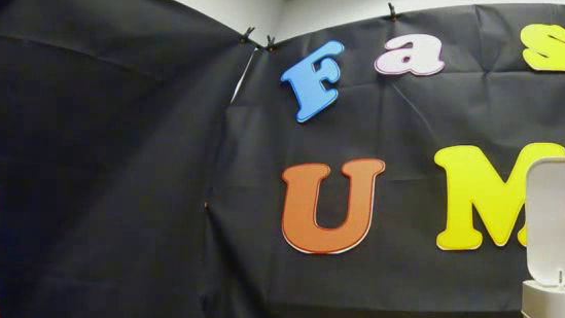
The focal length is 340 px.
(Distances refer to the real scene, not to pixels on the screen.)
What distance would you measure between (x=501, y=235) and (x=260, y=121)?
87.0 cm

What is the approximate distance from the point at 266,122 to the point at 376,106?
1.245ft

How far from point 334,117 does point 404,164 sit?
1.006 feet

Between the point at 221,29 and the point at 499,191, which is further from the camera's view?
the point at 221,29

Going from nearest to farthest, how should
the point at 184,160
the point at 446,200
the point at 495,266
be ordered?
the point at 495,266
the point at 446,200
the point at 184,160

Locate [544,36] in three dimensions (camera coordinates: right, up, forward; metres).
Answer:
(0.790, 0.562, 0.804)

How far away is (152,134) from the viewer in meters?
0.97

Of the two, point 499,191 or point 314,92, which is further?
point 314,92

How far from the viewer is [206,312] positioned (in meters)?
0.91

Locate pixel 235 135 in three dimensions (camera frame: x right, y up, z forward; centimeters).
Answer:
(-16.8, 9.7, 114.6)

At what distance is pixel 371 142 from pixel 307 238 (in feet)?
1.21

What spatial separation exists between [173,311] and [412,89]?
1038 millimetres

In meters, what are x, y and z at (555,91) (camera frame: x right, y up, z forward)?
(0.750, 0.296, 0.720)

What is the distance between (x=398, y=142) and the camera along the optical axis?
3.004 ft

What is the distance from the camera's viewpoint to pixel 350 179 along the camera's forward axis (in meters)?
0.94

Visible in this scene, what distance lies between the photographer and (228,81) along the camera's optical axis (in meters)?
1.25

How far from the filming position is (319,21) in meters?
1.46

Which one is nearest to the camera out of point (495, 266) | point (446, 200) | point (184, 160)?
point (495, 266)

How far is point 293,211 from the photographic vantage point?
96.8 cm

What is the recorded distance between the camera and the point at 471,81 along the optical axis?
885 mm

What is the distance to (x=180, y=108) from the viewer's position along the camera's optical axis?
1.07 m

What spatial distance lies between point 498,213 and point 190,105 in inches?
40.07
